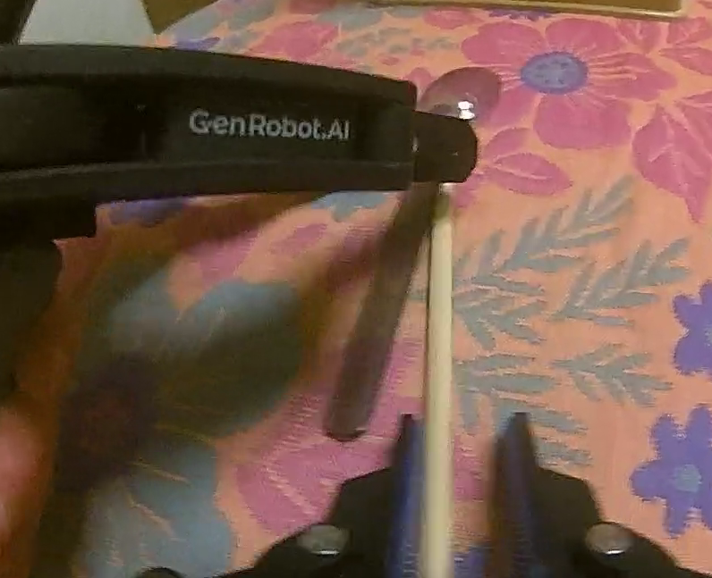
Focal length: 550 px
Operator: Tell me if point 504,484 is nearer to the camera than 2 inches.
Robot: No
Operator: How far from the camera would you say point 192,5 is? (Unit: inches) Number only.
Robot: 24
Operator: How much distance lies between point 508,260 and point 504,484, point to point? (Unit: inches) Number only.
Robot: 3
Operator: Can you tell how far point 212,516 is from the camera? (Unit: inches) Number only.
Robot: 5
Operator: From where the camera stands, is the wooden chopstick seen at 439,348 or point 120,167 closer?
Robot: point 120,167
